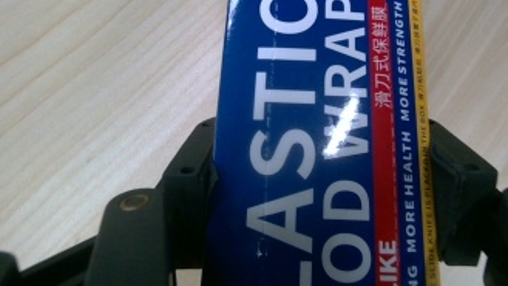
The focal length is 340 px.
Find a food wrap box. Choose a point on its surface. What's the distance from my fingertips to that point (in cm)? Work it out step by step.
Where the fingertips would meet: at (311, 139), depth ≈ 11.4 cm
Food wrap box: at (321, 224), depth ≈ 7.7 cm
Ahead = object depth - fingertip depth = 7.7 - 11.4 = -3.7 cm
Right of the fingertips ≈ -0.1 cm
Down from the fingertips ≈ 1.7 cm
Total distance = √(ahead² + right² + down²) = √((-3.7)² + (-0.1)² + 1.7²) = 4.1 cm
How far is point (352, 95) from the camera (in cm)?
8.6
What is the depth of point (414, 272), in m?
0.08
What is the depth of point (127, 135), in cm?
16.2
